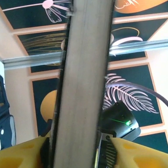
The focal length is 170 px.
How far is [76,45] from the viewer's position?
6.7 centimetres

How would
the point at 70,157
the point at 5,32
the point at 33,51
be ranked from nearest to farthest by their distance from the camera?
the point at 70,157 → the point at 5,32 → the point at 33,51

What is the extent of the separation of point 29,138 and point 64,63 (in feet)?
2.653

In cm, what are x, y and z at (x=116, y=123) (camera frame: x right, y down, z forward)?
(5.4, 6.7, 29.2)

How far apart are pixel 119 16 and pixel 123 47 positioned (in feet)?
0.955

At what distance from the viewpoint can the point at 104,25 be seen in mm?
67

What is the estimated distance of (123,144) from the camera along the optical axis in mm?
82

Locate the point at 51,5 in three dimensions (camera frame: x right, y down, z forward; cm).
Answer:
(-9.8, -23.5, 51.0)

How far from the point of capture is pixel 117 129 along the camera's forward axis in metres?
0.290

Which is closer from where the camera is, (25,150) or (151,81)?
(25,150)

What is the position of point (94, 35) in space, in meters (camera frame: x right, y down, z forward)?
(0.004, -0.019, 0.067)

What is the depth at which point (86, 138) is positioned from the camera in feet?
0.217

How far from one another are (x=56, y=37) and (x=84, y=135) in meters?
0.684

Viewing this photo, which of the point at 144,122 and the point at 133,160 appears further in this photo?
the point at 144,122

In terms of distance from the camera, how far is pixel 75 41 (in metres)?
0.067

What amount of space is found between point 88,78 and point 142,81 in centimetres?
88.4

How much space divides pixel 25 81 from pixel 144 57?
62.5 cm

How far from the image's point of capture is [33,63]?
86.3cm

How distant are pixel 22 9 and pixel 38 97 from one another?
17.77 inches

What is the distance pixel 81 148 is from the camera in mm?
66

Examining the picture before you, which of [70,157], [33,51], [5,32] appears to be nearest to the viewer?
[70,157]

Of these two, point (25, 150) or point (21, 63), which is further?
point (21, 63)

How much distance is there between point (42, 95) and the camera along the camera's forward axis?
849 mm
